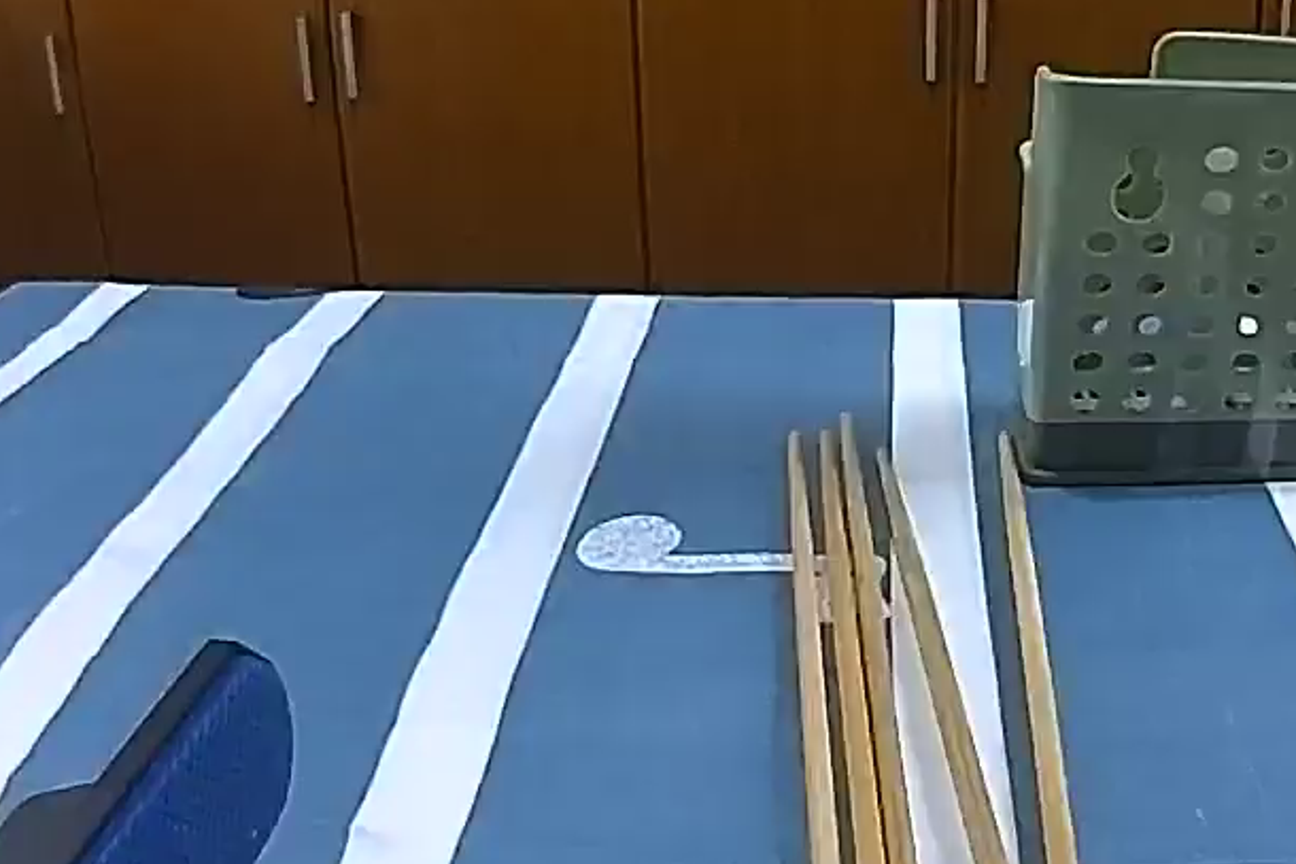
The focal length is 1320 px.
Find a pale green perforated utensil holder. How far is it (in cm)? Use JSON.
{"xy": [1222, 206], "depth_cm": 40.1}
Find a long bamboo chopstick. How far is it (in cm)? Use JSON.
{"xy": [810, 599], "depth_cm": 37.3}
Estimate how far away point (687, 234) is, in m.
1.611
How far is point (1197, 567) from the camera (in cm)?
39.1
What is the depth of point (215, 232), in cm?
158.6
